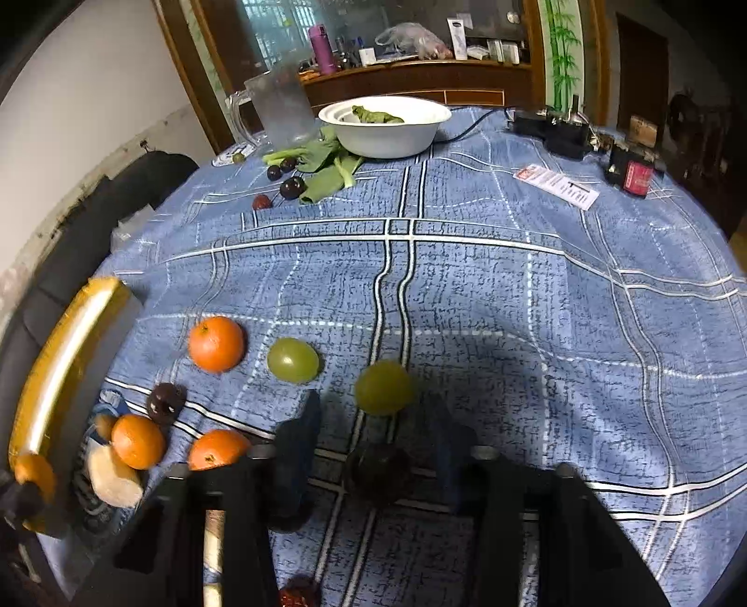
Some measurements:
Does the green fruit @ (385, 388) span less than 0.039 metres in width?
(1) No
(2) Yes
2

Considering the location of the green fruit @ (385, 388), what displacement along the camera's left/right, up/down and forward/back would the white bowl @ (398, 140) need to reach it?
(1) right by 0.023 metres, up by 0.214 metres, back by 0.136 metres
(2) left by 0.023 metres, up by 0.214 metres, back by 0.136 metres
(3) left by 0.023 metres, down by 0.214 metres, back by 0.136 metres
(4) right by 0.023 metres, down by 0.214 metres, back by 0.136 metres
3

